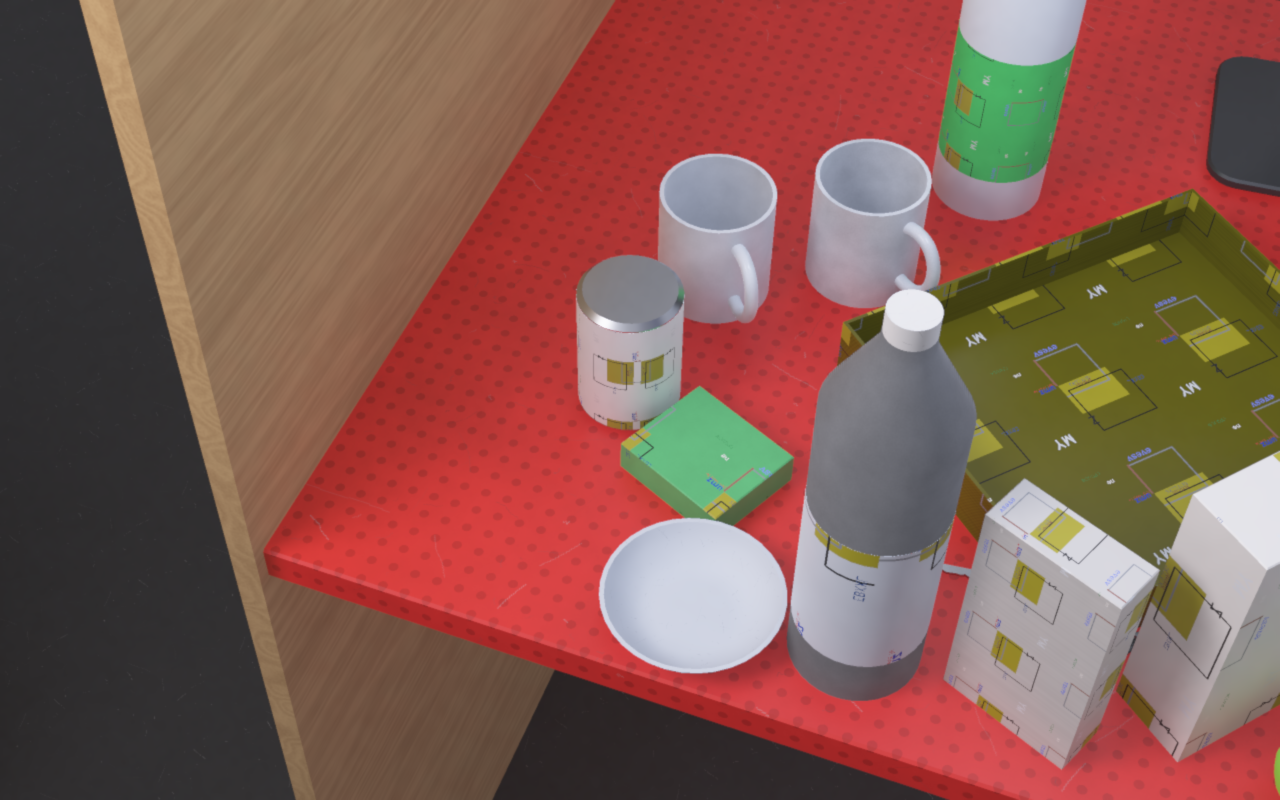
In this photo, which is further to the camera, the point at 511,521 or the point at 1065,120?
the point at 1065,120

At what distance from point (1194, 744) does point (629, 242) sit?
0.575 metres

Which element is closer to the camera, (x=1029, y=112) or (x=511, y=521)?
(x=511, y=521)

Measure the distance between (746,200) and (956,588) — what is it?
348mm

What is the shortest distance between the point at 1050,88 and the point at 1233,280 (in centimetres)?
21.0

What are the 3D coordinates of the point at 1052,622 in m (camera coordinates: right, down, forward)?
(0.237, 0.128, 1.028)

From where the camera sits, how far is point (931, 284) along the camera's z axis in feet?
4.317

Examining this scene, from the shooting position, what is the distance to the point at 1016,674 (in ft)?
3.557

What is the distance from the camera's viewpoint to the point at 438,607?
46.55 inches

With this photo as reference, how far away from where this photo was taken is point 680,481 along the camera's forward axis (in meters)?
1.220

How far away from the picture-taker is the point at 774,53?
1.571 metres

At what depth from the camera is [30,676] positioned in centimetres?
210.1

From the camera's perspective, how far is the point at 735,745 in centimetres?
205.1

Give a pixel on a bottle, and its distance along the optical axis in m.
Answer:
(879, 506), 0.988 m

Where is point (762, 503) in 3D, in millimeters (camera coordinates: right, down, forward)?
(85, 72, 1241)

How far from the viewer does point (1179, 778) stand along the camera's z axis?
3.621ft

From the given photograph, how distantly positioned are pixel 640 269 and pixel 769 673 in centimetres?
29.1

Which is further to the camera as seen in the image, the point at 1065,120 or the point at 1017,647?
the point at 1065,120
